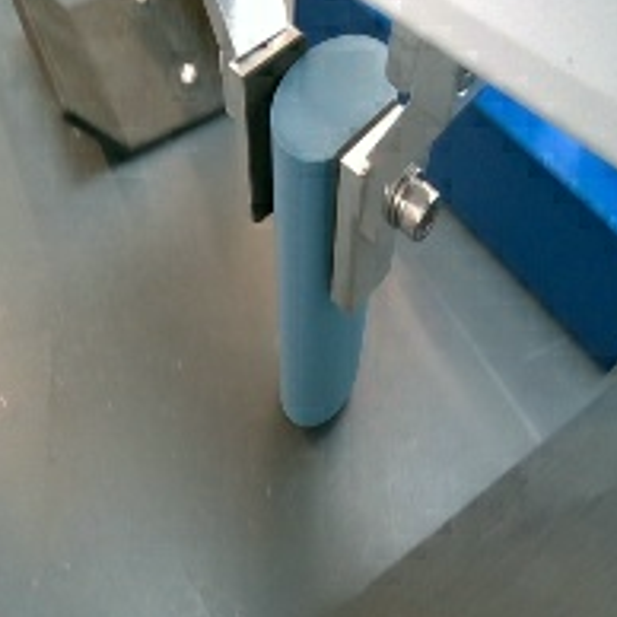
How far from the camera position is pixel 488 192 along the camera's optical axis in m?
0.24

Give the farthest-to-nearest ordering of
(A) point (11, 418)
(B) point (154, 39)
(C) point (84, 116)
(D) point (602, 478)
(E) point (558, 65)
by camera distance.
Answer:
(B) point (154, 39)
(C) point (84, 116)
(A) point (11, 418)
(D) point (602, 478)
(E) point (558, 65)

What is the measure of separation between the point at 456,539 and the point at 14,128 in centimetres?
28.3

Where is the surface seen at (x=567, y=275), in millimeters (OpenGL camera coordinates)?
(113, 11, -221)

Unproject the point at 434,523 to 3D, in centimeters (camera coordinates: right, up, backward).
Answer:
(4.8, -6.2, -19.1)

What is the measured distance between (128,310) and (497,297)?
17.5 centimetres

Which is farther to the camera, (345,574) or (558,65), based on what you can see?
(345,574)

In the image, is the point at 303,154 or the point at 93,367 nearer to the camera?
the point at 303,154

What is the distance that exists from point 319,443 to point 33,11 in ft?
0.80

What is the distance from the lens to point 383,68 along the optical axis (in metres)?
0.13

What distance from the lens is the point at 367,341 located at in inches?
8.90

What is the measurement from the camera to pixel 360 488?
0.642 ft

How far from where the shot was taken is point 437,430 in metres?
0.21

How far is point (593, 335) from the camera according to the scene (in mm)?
223

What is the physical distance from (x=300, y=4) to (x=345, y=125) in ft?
0.67

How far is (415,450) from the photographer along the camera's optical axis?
0.20 metres

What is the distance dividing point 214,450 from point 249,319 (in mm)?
50

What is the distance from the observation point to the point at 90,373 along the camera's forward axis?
0.21 m

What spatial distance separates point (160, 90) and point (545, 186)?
0.688ft

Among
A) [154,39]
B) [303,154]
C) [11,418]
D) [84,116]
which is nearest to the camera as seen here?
[303,154]

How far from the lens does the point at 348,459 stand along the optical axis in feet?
0.66

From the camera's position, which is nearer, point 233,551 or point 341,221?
point 341,221

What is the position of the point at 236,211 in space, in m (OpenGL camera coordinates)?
(-0.037, 0.038, -0.258)
